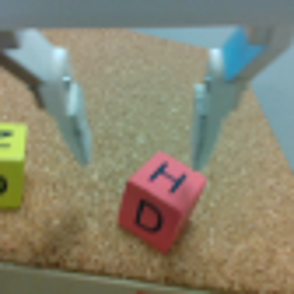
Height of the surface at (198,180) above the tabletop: 0.037 meters.
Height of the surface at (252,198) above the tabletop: 0.000 meters.
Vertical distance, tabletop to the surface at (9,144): 0.036 meters.
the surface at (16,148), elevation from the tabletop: 0.036 meters.
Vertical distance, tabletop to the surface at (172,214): 0.031 meters.
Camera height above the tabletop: 0.160 meters.
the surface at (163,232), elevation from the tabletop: 0.016 meters.
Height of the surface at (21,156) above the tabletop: 0.036 meters.
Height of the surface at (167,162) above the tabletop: 0.037 meters.
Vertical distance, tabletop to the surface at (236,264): 0.000 meters.
